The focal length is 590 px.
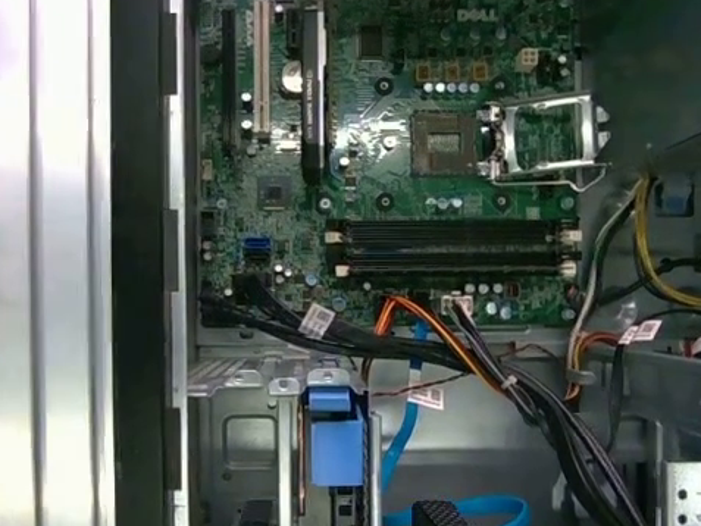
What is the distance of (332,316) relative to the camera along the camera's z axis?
11.84 inches

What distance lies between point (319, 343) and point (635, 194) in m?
0.226

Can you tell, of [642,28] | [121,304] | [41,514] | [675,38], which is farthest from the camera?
[41,514]

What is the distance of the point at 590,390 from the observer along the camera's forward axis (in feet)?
1.192

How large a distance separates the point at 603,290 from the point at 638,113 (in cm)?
11.8

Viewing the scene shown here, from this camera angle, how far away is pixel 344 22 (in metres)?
0.390

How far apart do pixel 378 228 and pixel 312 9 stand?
13.3 cm

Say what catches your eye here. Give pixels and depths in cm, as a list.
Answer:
- disk (334, 448): 23.2 cm

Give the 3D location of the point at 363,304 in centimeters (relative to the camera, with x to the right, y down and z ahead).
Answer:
(0.8, 2.7, 37.7)

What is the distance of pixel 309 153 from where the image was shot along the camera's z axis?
31.4 cm

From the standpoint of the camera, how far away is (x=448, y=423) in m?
0.396

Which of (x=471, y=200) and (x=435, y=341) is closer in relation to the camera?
(x=435, y=341)

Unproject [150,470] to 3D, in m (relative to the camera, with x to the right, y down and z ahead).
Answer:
(-0.075, 0.078, 0.210)

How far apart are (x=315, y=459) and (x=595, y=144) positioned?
263 millimetres

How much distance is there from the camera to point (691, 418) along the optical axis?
27.7 cm

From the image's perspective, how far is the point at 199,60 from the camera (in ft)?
1.245

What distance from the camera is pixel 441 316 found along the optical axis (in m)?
0.361

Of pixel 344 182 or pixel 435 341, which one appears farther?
pixel 344 182
